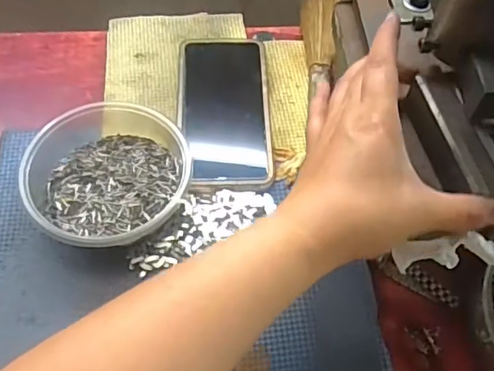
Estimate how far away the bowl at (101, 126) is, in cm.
38.0
